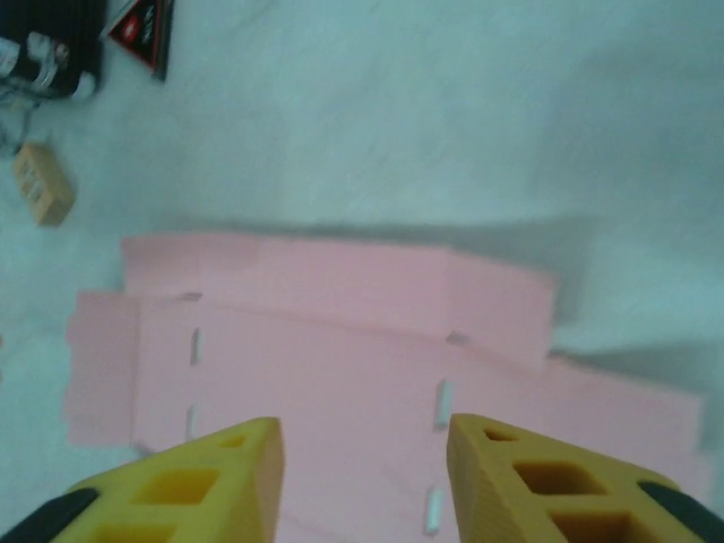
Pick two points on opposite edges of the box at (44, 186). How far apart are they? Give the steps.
Physical size: about 6.4 cm
Edge pixels: (23, 145), (61, 220)
Size in pixels = sqrt((61 - 23)^2 + (220 - 145)^2) = 84 px
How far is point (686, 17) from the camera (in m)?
0.149
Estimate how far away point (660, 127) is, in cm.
15.2
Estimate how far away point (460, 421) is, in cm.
8.5
